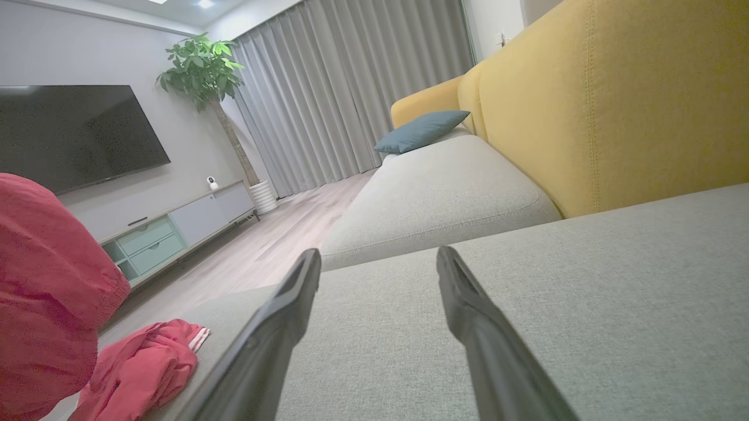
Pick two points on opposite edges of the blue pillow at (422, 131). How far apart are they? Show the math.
Actual span ≈ 53.0 cm
Edge pixels: (382, 152), (463, 110)
Span in the image = √((463 - 382)² + (152 - 110)²) = 91 px
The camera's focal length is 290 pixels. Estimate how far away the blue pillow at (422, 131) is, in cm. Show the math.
Distance from the camera = focal length · actual span / span in the image = 290 · 53.0 / 91 = 168.9 cm
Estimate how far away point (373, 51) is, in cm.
332.2
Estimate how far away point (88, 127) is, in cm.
205.0
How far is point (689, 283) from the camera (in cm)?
21.9
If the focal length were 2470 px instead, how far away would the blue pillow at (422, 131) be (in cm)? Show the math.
Distance from the camera = focal length · actual span / span in the image = 2470 · 53.0 / 91 = 1438.6 cm
